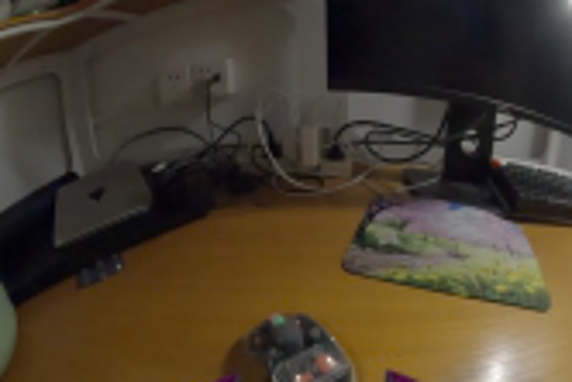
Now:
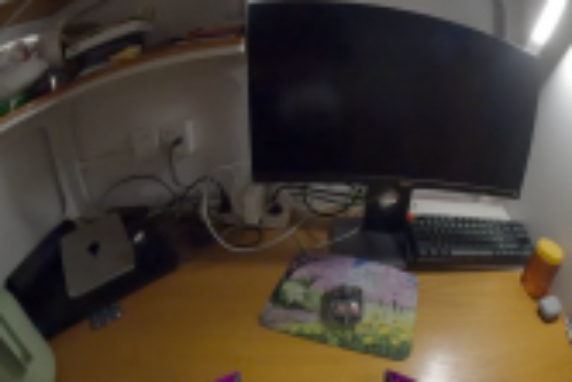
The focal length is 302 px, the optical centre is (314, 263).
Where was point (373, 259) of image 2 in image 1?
[469, 204]
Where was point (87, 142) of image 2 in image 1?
[105, 93]
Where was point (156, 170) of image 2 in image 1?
[185, 121]
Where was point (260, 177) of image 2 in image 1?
[339, 84]
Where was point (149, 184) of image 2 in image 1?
[175, 137]
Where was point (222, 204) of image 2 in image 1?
[268, 150]
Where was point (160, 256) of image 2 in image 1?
[187, 197]
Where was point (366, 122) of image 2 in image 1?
[459, 34]
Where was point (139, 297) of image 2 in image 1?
[154, 246]
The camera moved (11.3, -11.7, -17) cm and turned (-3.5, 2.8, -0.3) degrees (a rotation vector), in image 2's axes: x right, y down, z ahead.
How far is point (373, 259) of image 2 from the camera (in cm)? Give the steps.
Same point in image 1: (469, 204)
Lens distortion: too large to triangulate
Depth by eye ≈ 64.0 cm
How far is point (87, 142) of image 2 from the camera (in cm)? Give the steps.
Same point in image 1: (105, 93)
Lens distortion: too large to triangulate
Depth by eye ≈ 65.7 cm
